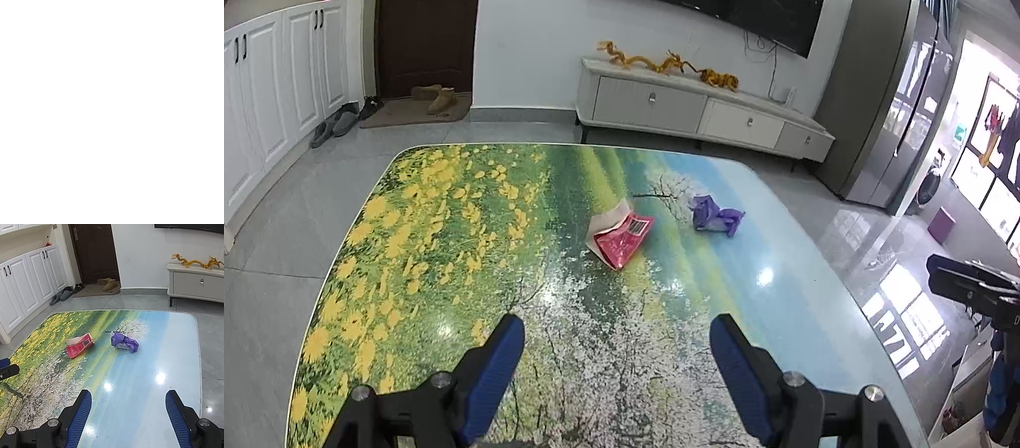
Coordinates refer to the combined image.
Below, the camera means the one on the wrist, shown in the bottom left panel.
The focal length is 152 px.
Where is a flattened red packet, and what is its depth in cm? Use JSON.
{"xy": [79, 345], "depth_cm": 37.0}
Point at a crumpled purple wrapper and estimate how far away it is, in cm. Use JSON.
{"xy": [125, 342], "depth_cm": 35.1}
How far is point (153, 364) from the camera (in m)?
0.318
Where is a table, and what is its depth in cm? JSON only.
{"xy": [156, 355], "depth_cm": 33.8}
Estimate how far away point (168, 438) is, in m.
0.204
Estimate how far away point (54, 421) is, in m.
0.074
